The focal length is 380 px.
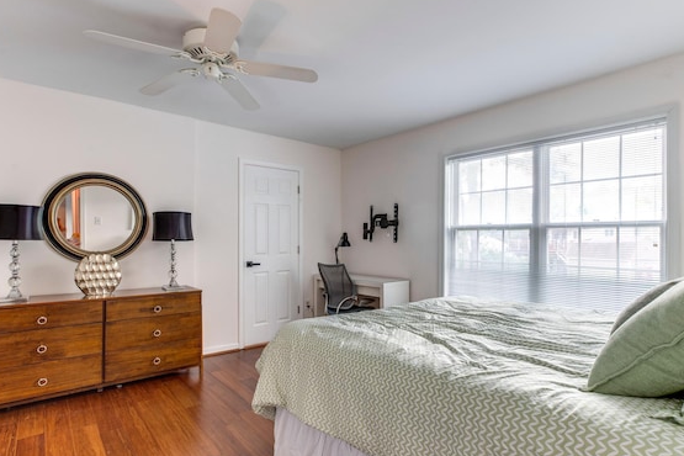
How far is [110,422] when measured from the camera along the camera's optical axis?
2453 millimetres

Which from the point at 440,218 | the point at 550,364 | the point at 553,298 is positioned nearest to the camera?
the point at 550,364

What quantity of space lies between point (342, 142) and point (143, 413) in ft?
11.5

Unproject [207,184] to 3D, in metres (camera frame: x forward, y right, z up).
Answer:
(3.96, -1.42, 0.46)

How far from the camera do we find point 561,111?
3.06 m

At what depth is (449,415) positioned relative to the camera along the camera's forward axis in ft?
3.96

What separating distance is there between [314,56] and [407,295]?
8.81 feet

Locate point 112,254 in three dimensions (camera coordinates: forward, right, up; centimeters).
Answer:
(332, -203, -23)

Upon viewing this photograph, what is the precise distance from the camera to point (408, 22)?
6.97 feet

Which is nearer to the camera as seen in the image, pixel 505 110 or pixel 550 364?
pixel 550 364

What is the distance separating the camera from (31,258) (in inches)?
117

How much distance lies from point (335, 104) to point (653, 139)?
2.40 meters

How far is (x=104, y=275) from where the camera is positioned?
3.03m

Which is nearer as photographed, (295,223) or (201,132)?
(201,132)

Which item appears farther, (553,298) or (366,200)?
(366,200)

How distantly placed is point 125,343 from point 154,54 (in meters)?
2.16

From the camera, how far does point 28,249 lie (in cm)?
298

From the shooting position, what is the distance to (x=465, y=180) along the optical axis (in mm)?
3798

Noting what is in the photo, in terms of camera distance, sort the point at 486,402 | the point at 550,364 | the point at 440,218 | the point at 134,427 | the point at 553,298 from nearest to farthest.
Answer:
the point at 486,402 → the point at 550,364 → the point at 134,427 → the point at 553,298 → the point at 440,218

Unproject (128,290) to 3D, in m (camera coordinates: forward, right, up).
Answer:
(3.34, -1.90, -0.55)

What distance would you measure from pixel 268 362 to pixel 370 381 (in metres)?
0.72

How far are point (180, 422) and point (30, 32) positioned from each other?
101 inches

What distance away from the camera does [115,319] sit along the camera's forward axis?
115 inches
